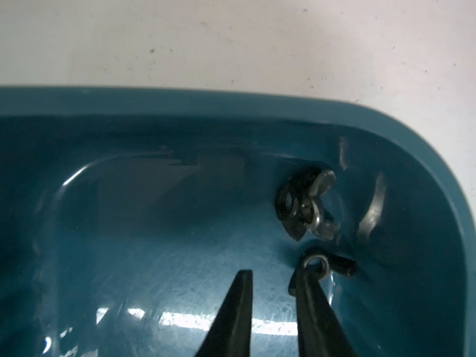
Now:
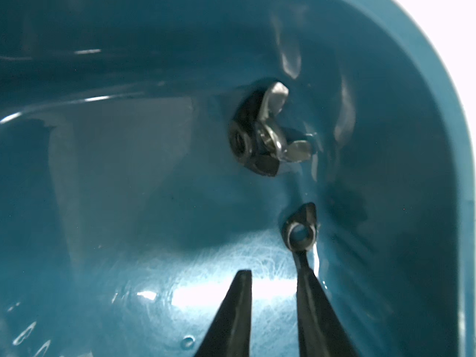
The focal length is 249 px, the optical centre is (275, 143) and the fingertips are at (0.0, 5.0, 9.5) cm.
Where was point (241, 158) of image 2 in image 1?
[280, 214]
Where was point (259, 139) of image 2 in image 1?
[301, 206]
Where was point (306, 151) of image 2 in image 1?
[332, 232]
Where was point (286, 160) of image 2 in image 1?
[315, 234]
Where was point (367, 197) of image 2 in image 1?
[387, 269]
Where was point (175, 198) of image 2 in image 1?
[216, 241]
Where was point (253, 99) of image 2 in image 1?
[308, 174]
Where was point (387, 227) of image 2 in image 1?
[404, 300]
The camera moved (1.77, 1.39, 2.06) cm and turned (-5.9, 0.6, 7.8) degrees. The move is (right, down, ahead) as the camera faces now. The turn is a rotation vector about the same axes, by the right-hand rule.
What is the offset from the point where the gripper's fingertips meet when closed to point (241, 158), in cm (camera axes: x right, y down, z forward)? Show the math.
Same point in image 1: (280, 214)
Lens distortion: small
Without the rotation = (280, 214) rotated by (5.9, -0.6, -7.8) degrees = (285, 186)
Parallax in x = 285 - 241 = 44 px
Pixels from centre = 285 - 275 = 10 px
Depth = (focal length · move right - pixels from centre · move ahead) / parallax = (249 · 1.77 - 10 · 2.06) / 44 = (440.73 - 20.6) / 44 = 420.13 / 44 = 9.5 cm
Right of the camera = (x - centre x) · depth / focal length = (241 - 275) · 9.5 / 249 = -1.3 cm
Down from the camera = (y - centre y) · depth / focal length = (158 - 143) · 9.5 / 249 = 0.6 cm
From the fingertips = (right, down, depth) - fingertips = (-1.3, 0.6, 9.5) - (0.0, 5.0, 9.5) = (-1.3, -4.4, 0.0) cm
Would the fingertips close on that exact spot? no
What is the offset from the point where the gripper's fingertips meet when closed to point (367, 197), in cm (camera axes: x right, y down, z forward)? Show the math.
Same point in image 1: (387, 269)
Lens distortion: small, but non-square pixels can throw off triangulation
Depth by eye ≈ 8.7 cm
Right of the camera = (x - centre x) · depth / focal length = (367 - 275) · 8.7 / 249 = 3.2 cm
Down from the camera = (y - centre y) · depth / focal length = (197 - 143) · 8.7 / 249 = 1.9 cm
From the fingertips = (right, down, depth) - fingertips = (3.2, 1.9, 8.7) - (0.0, 5.0, 9.5) = (3.2, -3.1, -0.8) cm
Would the fingertips close on that exact spot? no
